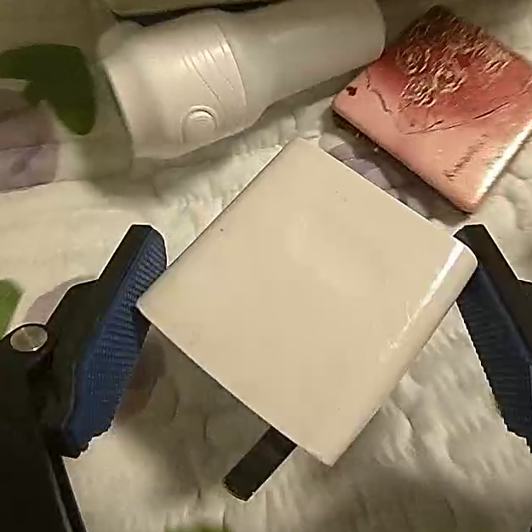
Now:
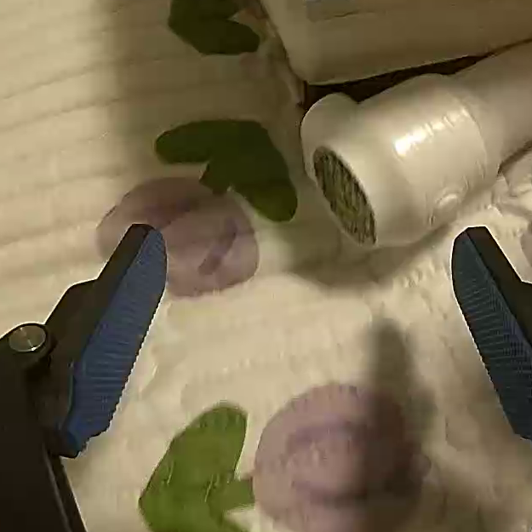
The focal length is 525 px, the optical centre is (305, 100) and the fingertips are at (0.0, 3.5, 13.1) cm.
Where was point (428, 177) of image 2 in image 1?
[179, 99]
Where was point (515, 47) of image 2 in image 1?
out of view
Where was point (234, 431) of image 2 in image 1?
[9, 302]
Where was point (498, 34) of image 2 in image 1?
out of view
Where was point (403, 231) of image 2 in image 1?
[157, 146]
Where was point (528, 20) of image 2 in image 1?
out of view
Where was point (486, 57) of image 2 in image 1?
[277, 2]
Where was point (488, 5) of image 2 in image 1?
out of view
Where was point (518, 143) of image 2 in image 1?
[298, 86]
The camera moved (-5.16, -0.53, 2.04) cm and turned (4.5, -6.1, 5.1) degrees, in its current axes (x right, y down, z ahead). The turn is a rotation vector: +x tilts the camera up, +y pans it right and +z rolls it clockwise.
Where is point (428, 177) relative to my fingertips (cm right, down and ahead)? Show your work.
In image 1: (179, 99)
Lens distortion: small
Without the rotation = (179, 99) rotated by (-4.5, 6.1, -5.1) degrees = (239, 148)
Disparity in x = 239 - 428 = -189 px
Pixels from centre = 239 - 305 = -66 px
Depth = (focal length × move right - pixels from centre × move ahead) / disparity = (525 × (-5.16) - (-66) × 2.04) / (-189) = (-2709 - (-134.64)) / (-189) = -2574.36 / (-189) = 13.6 cm
Right of the camera = (x - centre x) × depth / focal length = (428 - 305) × 13.6 / 525 = 3.2 cm
Down from the camera = (y - centre y) × depth / focal length = (177 - 100) × 13.6 / 525 = 2.0 cm
From the fingertips = (right, down, depth) - fingertips = (3.2, 2.0, 13.6) - (0.0, 3.5, 13.1) = (3.2, -1.5, 0.5) cm
Is that point where the fingertips would close? maybe
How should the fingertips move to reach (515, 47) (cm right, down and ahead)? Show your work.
In image 1: out of view, so can't triangulate
Depth ≈ 16.5 cm
Right of the camera ≈ 7.0 cm
Down from the camera ≈ -1.8 cm
From the fingertips = (right, down, depth) - fingertips = (7.0, -1.8, 16.5) - (0.0, 3.5, 13.1) = (7.0, -5.3, 3.4) cm
Is that point where the fingertips would close? no
